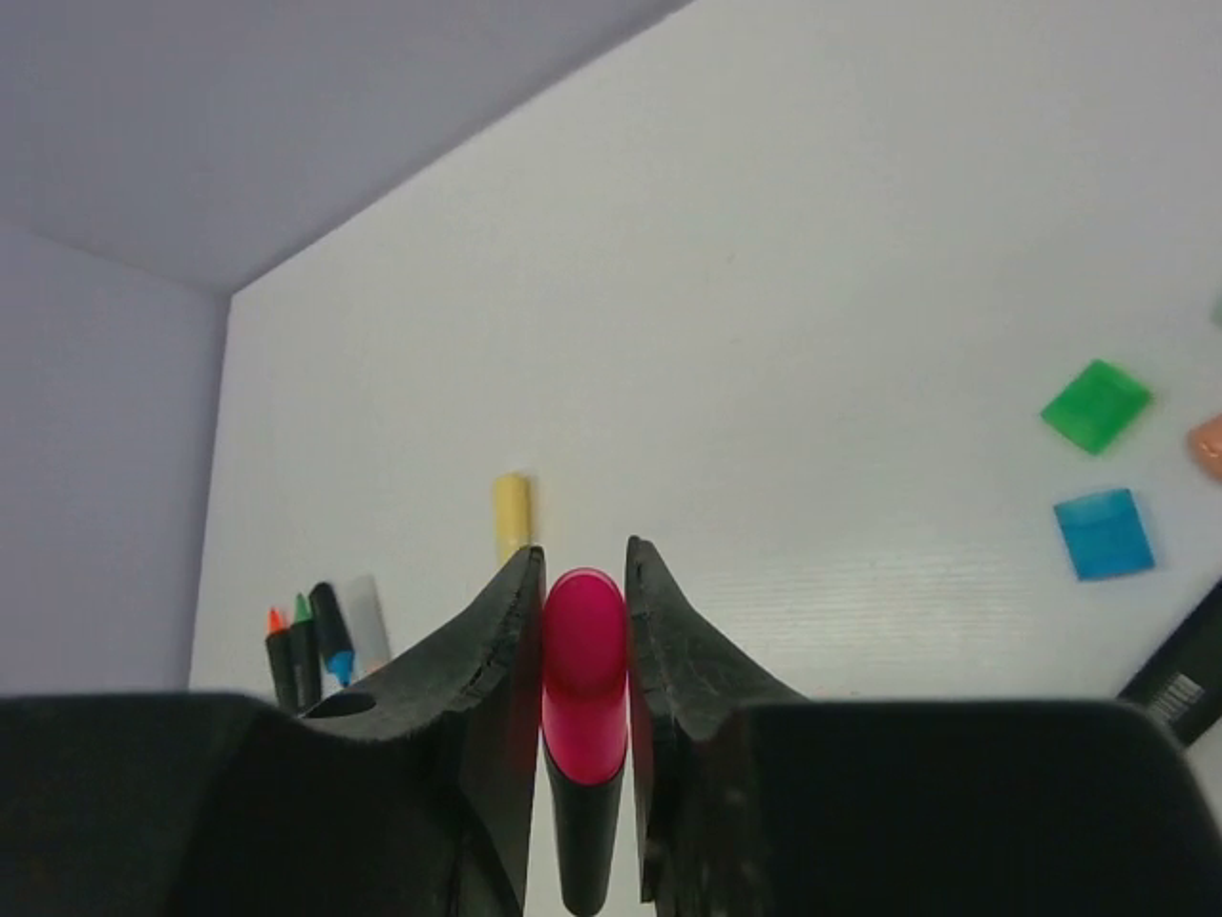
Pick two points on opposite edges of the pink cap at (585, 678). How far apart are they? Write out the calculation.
Actual span ≈ 3.9 cm
Edge pixels: (585, 568), (585, 784)
Span in the image = 784 − 568 = 216 px
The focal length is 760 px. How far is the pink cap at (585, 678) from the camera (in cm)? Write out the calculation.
Distance from the camera = focal length × actual span ÷ span in the image = 760 × 3.9 ÷ 216 = 13.7 cm
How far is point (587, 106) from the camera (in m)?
0.528
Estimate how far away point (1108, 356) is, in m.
0.298
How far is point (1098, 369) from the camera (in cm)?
29.0
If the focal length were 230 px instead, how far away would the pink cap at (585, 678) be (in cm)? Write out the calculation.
Distance from the camera = focal length × actual span ÷ span in the image = 230 × 3.9 ÷ 216 = 4.2 cm
